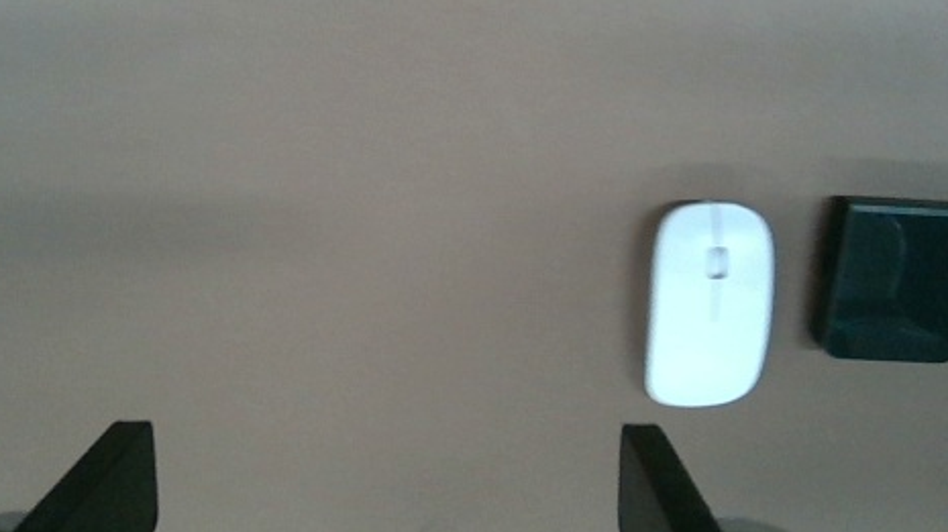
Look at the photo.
Q: Find the true width of the white mouse seen at (712, 261). Use metres. Roughly is fine. Leave out the unit.
A: 0.06
